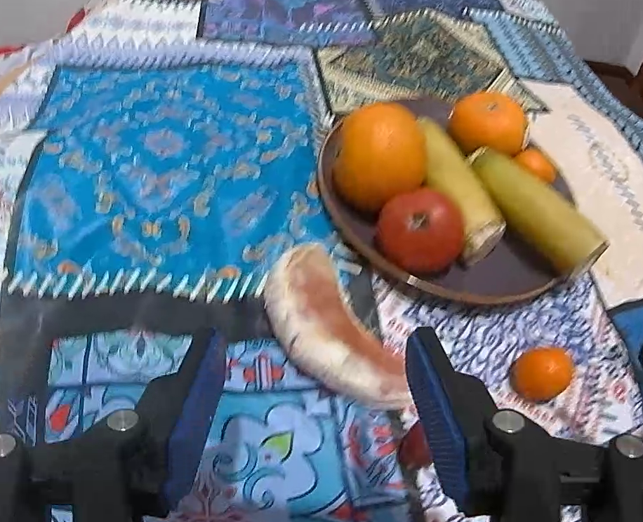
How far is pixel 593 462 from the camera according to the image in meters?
0.065

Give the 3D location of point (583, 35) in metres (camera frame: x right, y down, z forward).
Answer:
(1.235, -1.025, 1.540)

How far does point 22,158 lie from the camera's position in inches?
9.48

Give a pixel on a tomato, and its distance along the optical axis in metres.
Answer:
(420, 229), 0.223 metres

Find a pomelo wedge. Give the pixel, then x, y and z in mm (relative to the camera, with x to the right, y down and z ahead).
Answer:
[324,330], at (2, 35, 215)

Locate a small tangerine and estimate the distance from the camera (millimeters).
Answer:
(536, 163), 279 millimeters

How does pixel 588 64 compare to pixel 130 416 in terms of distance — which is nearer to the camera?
pixel 130 416

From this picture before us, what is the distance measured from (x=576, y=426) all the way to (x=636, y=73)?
237.0 cm

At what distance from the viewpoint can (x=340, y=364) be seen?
0.205 meters

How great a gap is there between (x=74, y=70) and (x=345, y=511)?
16.57 inches

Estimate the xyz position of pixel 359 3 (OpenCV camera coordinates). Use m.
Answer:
(0.050, -0.330, 0.484)

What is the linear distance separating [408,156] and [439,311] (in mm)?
92

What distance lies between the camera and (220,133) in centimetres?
31.1

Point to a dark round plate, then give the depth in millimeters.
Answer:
[514, 269], 262 millimeters

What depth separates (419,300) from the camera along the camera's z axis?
9.84 inches

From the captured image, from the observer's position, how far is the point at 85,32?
35.2cm

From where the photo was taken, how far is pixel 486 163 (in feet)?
0.909

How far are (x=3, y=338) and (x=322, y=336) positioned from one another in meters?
0.187

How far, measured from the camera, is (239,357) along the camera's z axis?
223mm

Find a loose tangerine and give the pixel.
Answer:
[542,372]

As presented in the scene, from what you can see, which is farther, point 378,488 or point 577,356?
point 577,356
